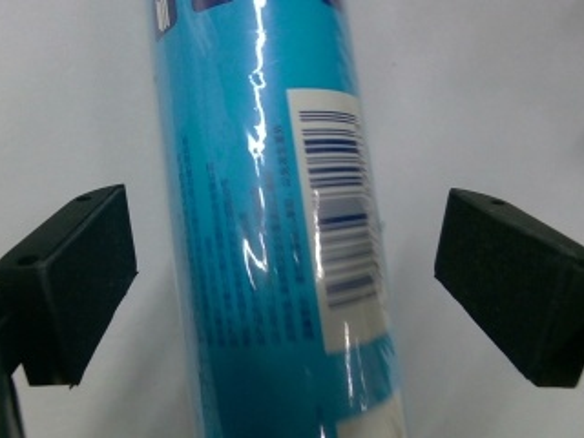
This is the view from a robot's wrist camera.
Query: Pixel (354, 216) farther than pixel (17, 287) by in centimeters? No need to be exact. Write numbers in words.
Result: three centimetres
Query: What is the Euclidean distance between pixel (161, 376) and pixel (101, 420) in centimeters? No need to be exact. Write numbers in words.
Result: three centimetres
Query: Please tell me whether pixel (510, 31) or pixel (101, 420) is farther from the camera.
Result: pixel (510, 31)
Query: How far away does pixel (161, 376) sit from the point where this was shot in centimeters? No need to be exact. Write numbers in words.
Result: fourteen centimetres
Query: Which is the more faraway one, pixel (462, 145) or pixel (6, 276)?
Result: pixel (462, 145)
